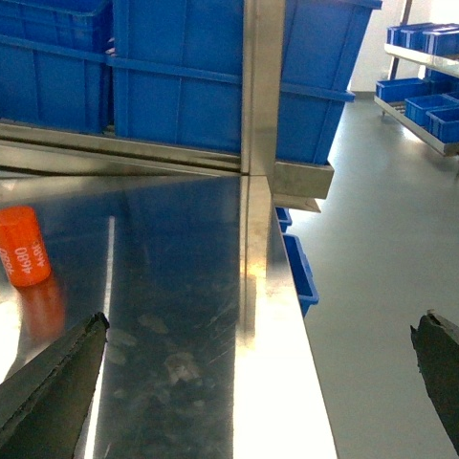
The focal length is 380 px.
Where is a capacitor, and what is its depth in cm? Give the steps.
Position in the image: (19, 246)
Edge pixels: (8, 207), (34, 284)
Apparent size = sqrt((34 - 8)^2 + (284 - 207)^2) = 81 px
True size: about 9.2 cm
Distance = focal length * true size / apparent size = 380 * 9.2 / 81 = 43.2 cm
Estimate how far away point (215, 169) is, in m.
0.773
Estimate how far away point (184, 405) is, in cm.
31.1
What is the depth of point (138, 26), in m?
0.685
